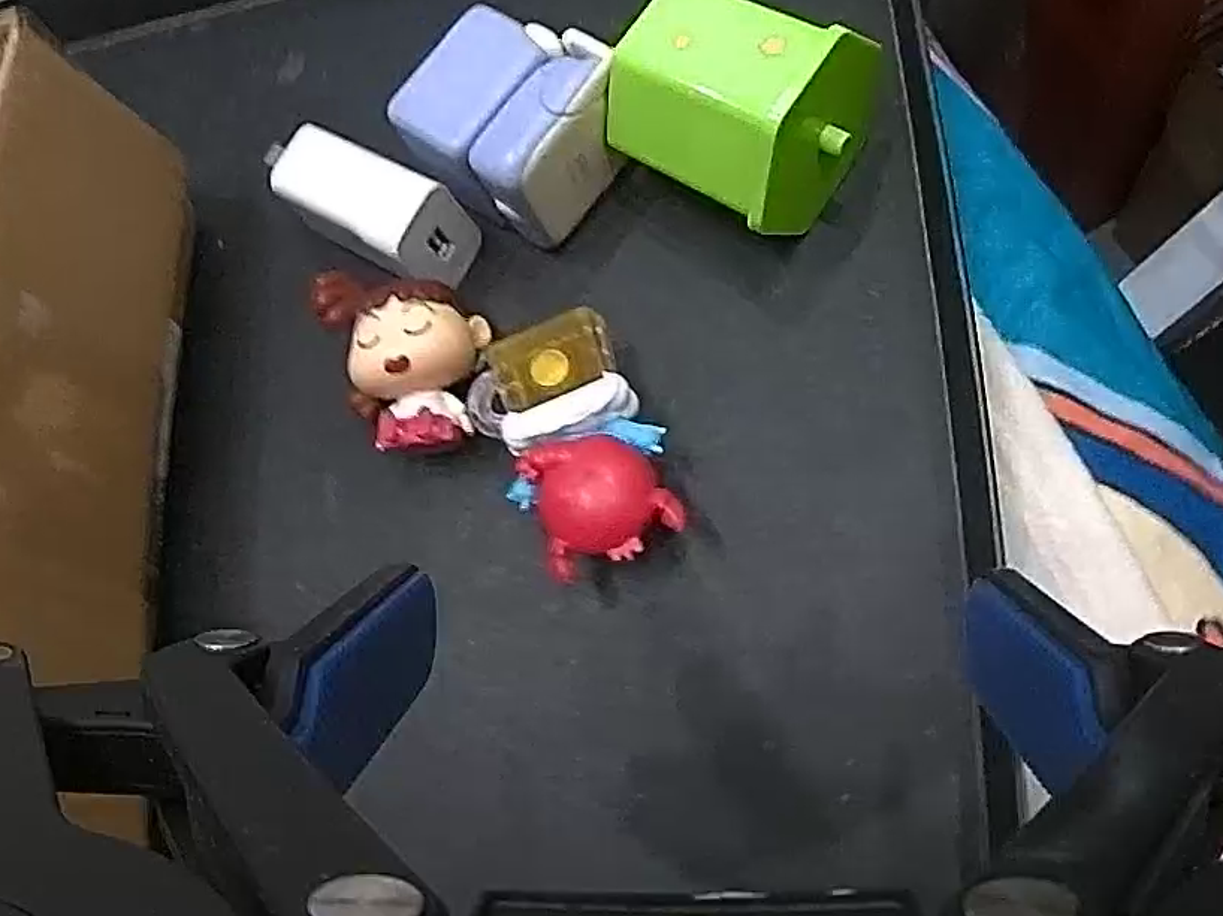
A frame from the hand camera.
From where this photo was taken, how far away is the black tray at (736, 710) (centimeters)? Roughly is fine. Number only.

25

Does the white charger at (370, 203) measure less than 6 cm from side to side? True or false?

True

